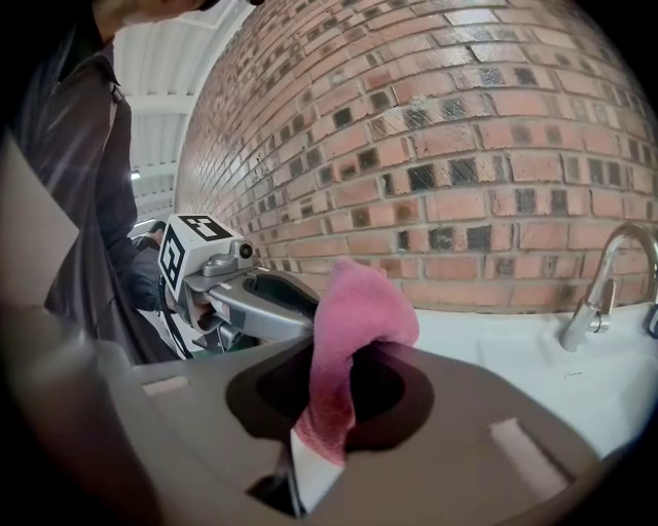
how far pixel x=375, y=130 from pixel x=403, y=140
[a] 0.063 metres
[b] 0.038 metres
Answer: [a]
Judging by depth only, is pixel x=375, y=130 nearer to the viewer than pixel x=368, y=290?
[a] Yes
[b] No
Answer: [b]
At what distance from the camera does pixel x=223, y=235 appear?
[a] 0.161 metres
[b] 0.311 metres
Answer: [a]
pixel x=356, y=335 further than 0.1 metres from cam
[a] No
[b] Yes
Answer: [a]
Need to know if pixel x=424, y=170 is further from the camera than pixel x=308, y=264.
[a] No
[b] Yes
Answer: [a]
What depth does the camera see pixel x=403, y=140 at?
[a] 0.243 metres
[b] 0.172 metres
Answer: [a]
How far do you reckon pixel x=424, y=170 is from pixel x=356, y=335?
[a] 0.079 metres
[b] 0.620 metres
[c] 0.156 metres
[d] 0.311 metres
Answer: [d]
